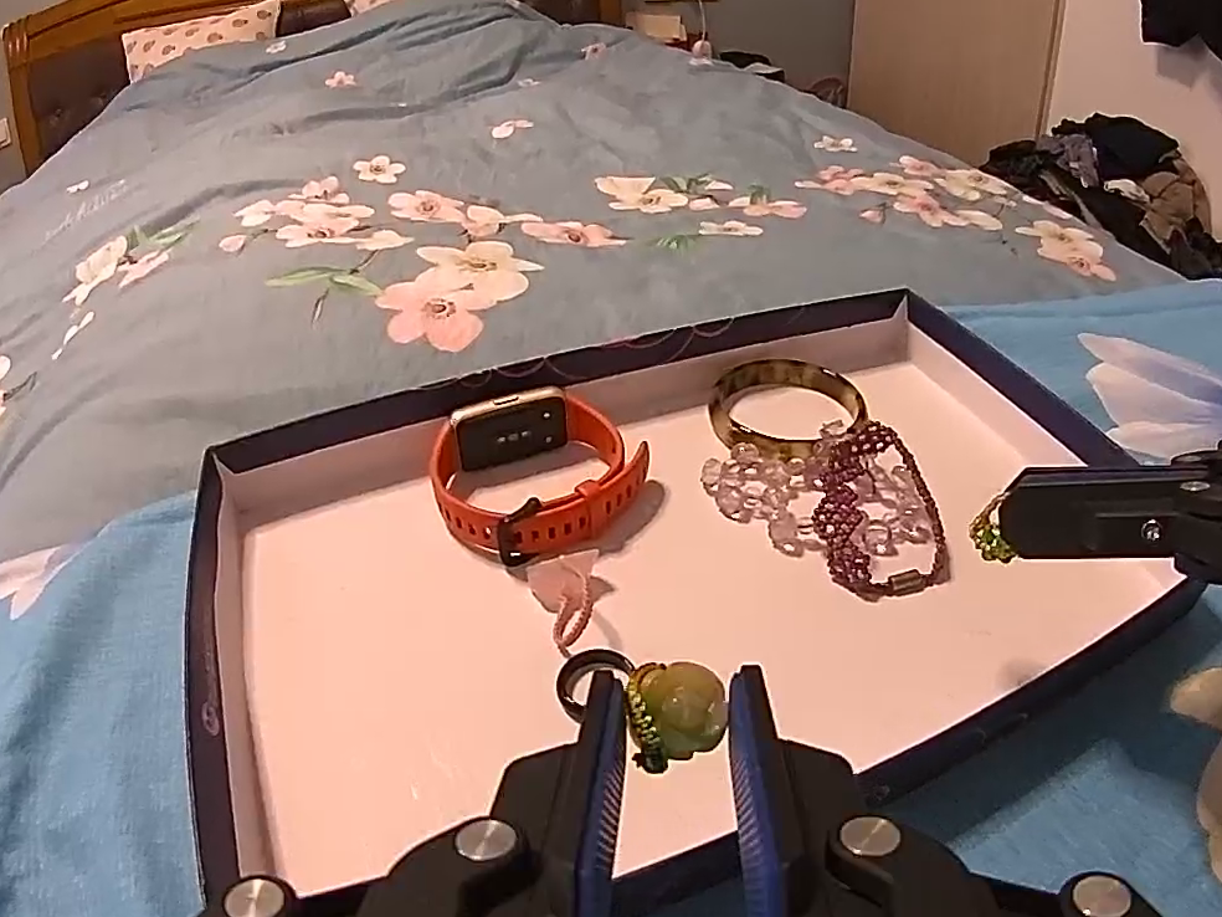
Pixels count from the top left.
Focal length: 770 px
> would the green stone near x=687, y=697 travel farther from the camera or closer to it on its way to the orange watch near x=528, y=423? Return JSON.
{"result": "farther"}
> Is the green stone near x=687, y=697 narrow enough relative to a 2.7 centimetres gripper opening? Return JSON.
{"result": true}
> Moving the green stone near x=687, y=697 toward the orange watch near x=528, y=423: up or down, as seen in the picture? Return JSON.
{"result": "up"}
